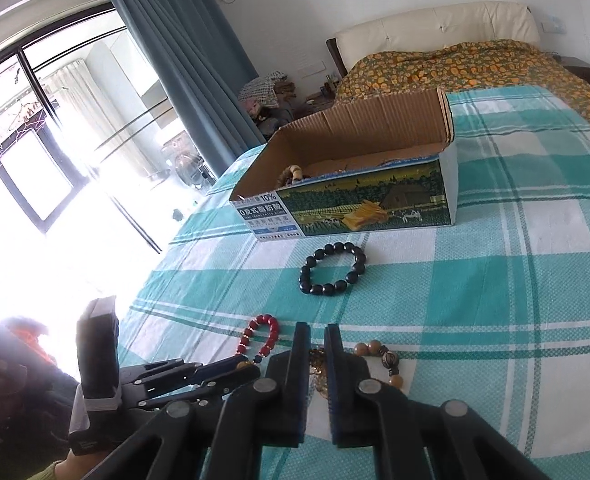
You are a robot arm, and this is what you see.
Prompt: Distance of the surface at (125, 87) from the lens in mm? Roughly is fine. Spell it out.
Response: Two thousand two hundred ninety-six millimetres

Prompt: Is the surface at (166, 197) in excess of 1000 millimetres from the lens? (Y/N)
Response: Y

Prompt: does the surface at (343, 67) sit closer to the lens than the surface at (264, 285) does
(Y/N)
Response: N

